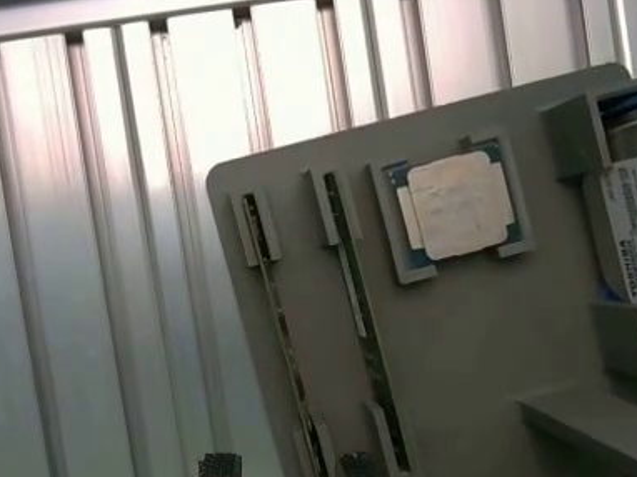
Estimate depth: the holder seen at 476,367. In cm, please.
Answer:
31.4 centimeters.
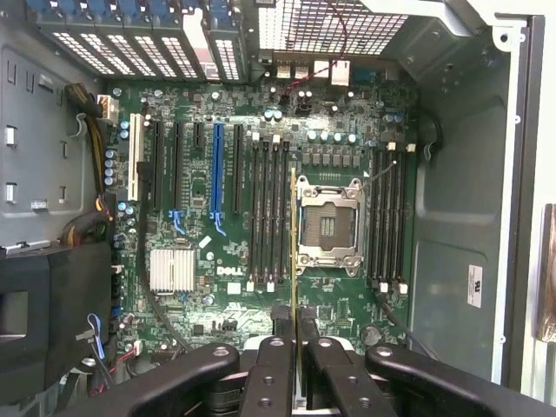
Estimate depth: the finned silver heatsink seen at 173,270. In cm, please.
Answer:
34.9 centimeters.
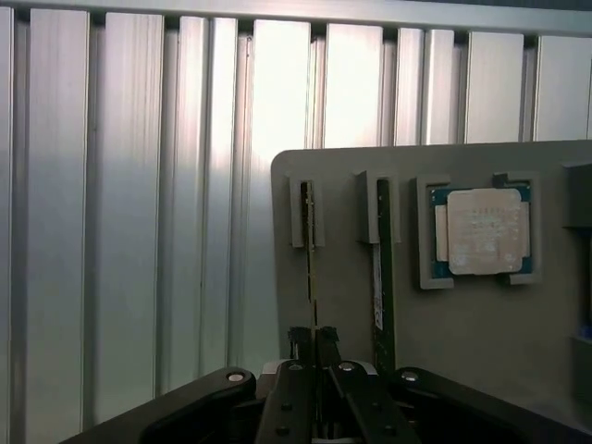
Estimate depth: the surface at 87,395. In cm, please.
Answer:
20.0 centimeters.
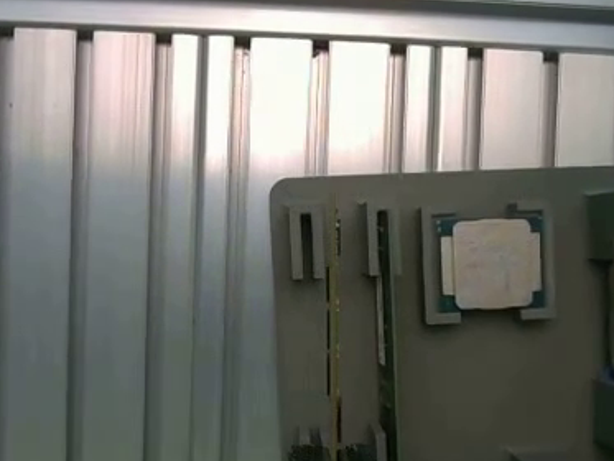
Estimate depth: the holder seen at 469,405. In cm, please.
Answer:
32.1 centimeters.
